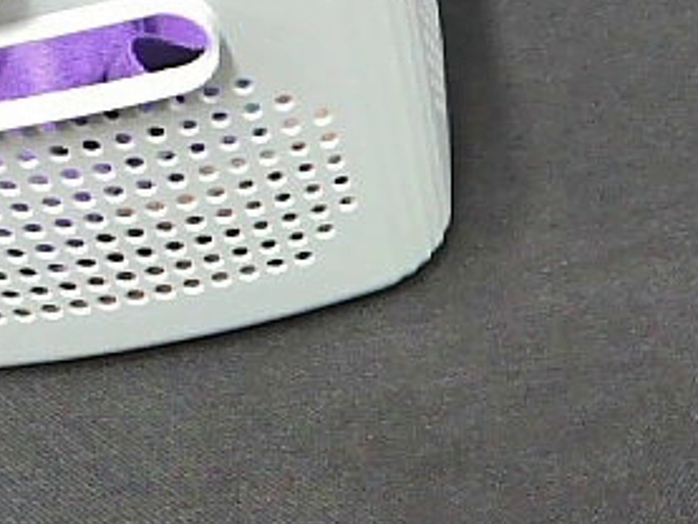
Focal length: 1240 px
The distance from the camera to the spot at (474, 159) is 0.524 m.
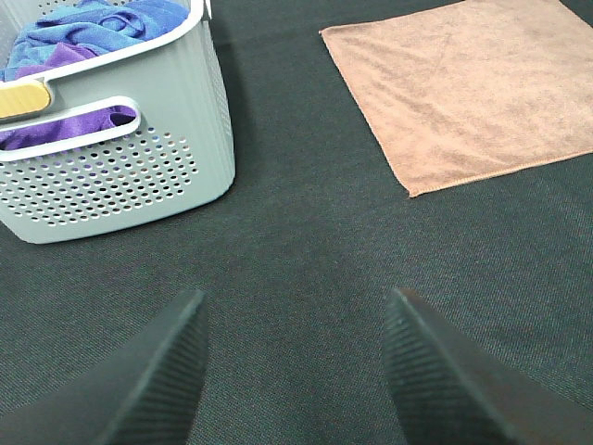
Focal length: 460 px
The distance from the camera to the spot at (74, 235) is 0.452 m.
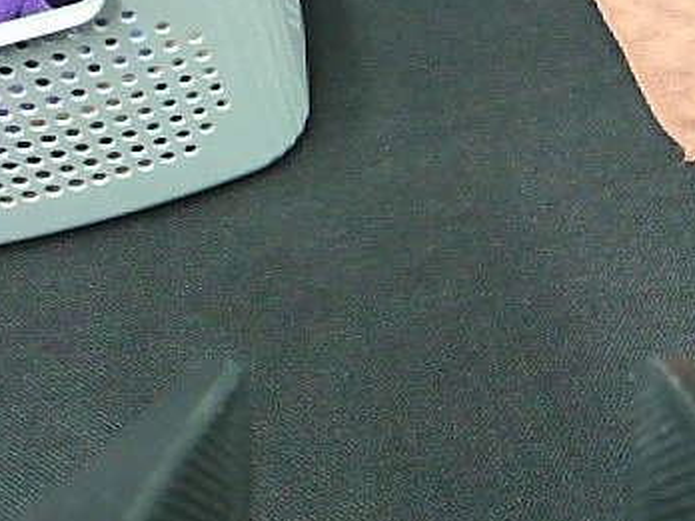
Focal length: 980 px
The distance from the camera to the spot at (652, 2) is 0.507 m.
